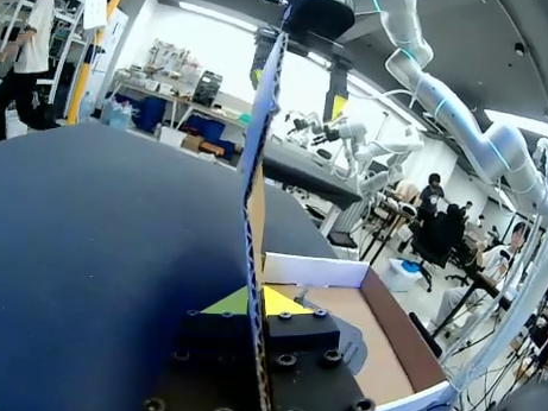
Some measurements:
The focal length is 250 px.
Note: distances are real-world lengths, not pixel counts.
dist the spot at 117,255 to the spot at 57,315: 0.10 metres
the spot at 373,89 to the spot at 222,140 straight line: 3.38 metres
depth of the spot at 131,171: 0.40 metres
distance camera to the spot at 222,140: 4.36 metres
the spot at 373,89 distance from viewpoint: 4.71 metres
